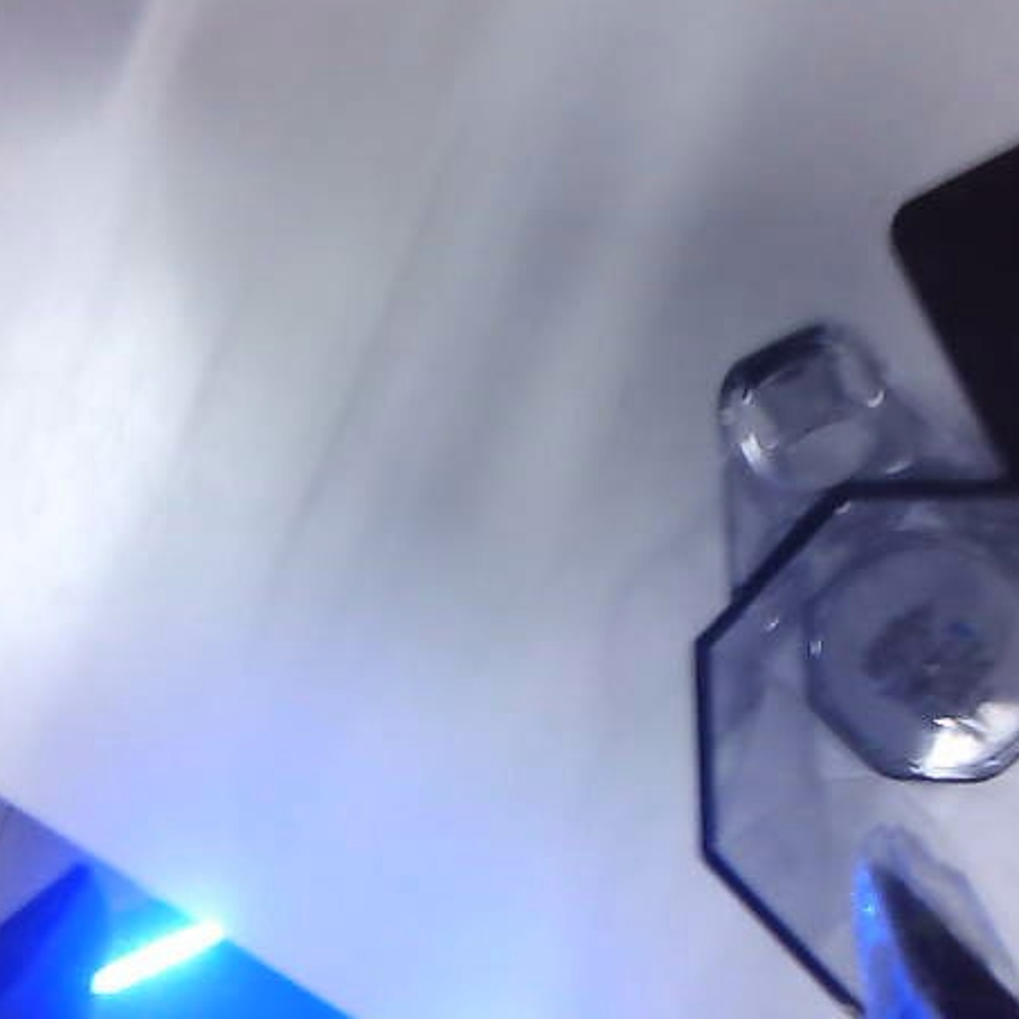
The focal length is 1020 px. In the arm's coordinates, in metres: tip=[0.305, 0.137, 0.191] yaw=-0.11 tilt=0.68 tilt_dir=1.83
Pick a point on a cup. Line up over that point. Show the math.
Cup: at (968, 707)
Where the gripper would land: (729, 678)
Gap right in the picture ≈ 0.055 m
Gap up in the picture ≈ -0.004 m
Picture right, in the arm's axes = (cos(yaw), sin(yaw)) = (cos(-0.11), sin(-0.11)) = (0.994, -0.110)
Picture up, in the arm's axes = (-sin(yaw), cos(yaw)) = (0.110, 0.994)
Move = gap right · picture right + gap up · picture up = 0.055 · (0.994, -0.110) + (-0.004) · (0.110, 0.994) = (0.054, -0.010) m
Goal = tip + move = (0.305, 0.137) + (0.054, -0.010) = (0.359, 0.127) m
Distance to move = √(0.054² + (-0.010)²) = 0.055 m
Lined up before the move (within 0.02 m)? 0.055 ≥ 0.02, so no
